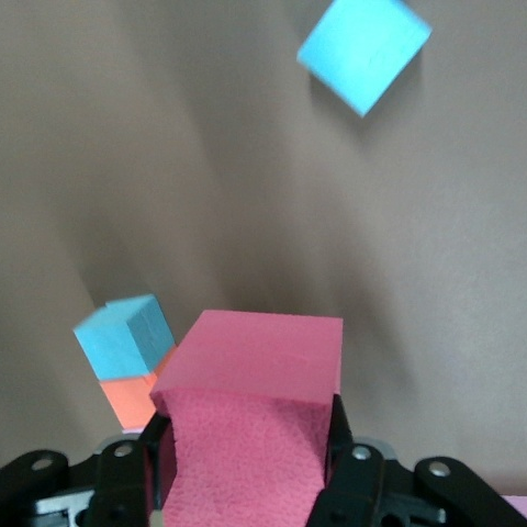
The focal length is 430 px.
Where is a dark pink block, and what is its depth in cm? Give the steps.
Position in the image: (246, 389)
Endpoints: (171, 417), (327, 425)
Size in the image = √((327 − 171)² + (425 − 417)²) = 156 px
True size ≈ 5.0 cm
Distance from the camera = focal length × true size / size in the image = 430 × 5.0 / 156 = 13.8 cm
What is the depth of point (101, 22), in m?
0.35
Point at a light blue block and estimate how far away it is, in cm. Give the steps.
Position in the image: (124, 339)
Endpoints: (88, 357), (164, 319)
Size in the image = √((164 − 88)² + (357 − 319)²) = 85 px
True size ≈ 8.0 cm
Distance from the camera = focal length × true size / size in the image = 430 × 8.0 / 85 = 40.5 cm
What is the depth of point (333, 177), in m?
0.36
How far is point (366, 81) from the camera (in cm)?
27.4
